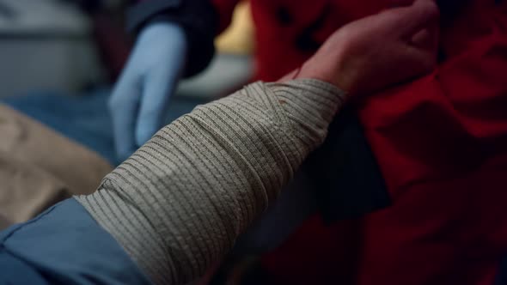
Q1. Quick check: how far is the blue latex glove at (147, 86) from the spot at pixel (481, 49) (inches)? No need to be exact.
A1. About 14 inches

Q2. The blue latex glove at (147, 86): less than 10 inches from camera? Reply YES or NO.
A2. NO

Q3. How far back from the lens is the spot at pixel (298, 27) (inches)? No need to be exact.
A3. About 23 inches

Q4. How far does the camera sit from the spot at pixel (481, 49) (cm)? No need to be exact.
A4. About 51 centimeters

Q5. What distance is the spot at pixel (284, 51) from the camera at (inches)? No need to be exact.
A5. About 25 inches

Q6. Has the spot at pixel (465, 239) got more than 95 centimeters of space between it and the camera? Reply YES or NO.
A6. NO

